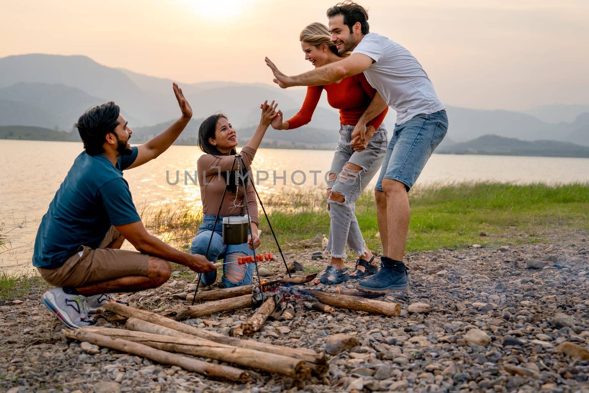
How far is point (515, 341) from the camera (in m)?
3.518
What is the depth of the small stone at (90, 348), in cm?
379.5
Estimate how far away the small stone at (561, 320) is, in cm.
381.2
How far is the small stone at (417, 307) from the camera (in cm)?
435.9
